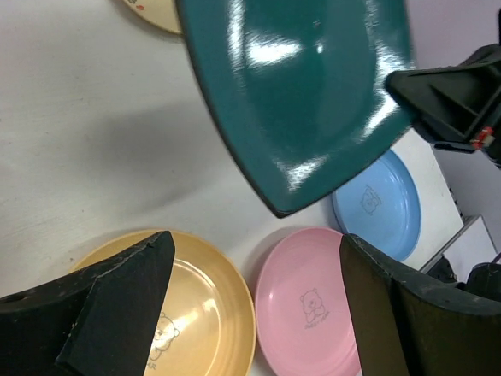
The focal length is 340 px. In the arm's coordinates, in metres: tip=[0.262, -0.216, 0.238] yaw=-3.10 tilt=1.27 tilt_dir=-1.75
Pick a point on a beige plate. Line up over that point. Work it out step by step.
Beige plate: pixel (156, 8)
Where the gripper would land: (132, 277)
Error right in the picture ≈ -0.014 m, after correcting for the viewing angle (in raw pixels, the point is right of the landing spot)
Error up in the picture ≈ 0.314 m
Picture right, in the arm's axes = (cos(yaw), sin(yaw)) = (cos(-3.10), sin(-3.10)) = (-0.999, -0.042)
Picture up, in the arm's axes = (-sin(yaw), cos(yaw)) = (0.042, -0.999)
Move = error right × picture right + error up × picture up = -0.014 × (-0.999, -0.042) + 0.314 × (0.042, -0.999) = (0.027, -0.313) m
Goal = tip + move = (0.262, -0.216) + (0.027, -0.313) = (0.289, -0.529) m
Length of the move = √(0.027² + (-0.313)²) = 0.314 m
Already lined up (within 0.02 m)? 0.314 ≥ 0.02, so no
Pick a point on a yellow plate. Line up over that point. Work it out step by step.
Yellow plate: pixel (202, 350)
Where the gripper would land: (132, 277)
Error right in the picture ≈ 0.076 m
Error up in the picture ≈ -0.069 m
Picture right, in the arm's axes = (cos(yaw), sin(yaw)) = (cos(-3.10), sin(-3.10)) = (-0.999, -0.042)
Picture up, in the arm's axes = (-sin(yaw), cos(yaw)) = (0.042, -0.999)
Move = error right × picture right + error up × picture up = 0.076 × (-0.999, -0.042) + (-0.069) × (0.042, -0.999) = (-0.079, 0.066) m
Goal = tip + move = (0.262, -0.216) + (-0.079, 0.066) = (0.183, -0.150) m
Length of the move = √((-0.079)² + 0.066²) = 0.103 m
Already lined up (within 0.02 m)? 0.103 ≥ 0.02, so no
